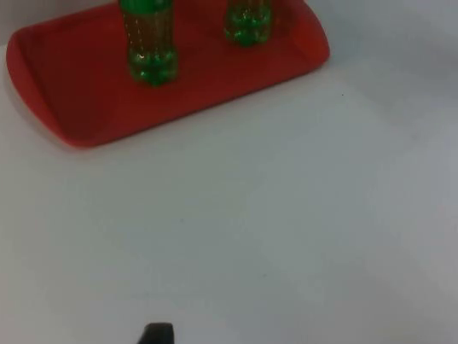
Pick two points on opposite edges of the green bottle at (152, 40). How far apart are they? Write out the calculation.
True size ~ 5.1 cm
Opposite edges: (128, 43), (172, 39)
Size in pixels = sqrt((172 - 128)**2 + (43 - 39)**2) = 44 px
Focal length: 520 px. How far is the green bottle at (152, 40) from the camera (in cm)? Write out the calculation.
Depth = focal length * true size / size in pixels = 520 * 5.1 / 44 = 60.3 cm
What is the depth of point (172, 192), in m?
0.529
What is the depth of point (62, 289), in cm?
46.0
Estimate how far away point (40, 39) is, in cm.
69.7
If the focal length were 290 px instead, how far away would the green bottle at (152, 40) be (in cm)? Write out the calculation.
Depth = focal length * true size / size in pixels = 290 * 5.1 / 44 = 33.6 cm
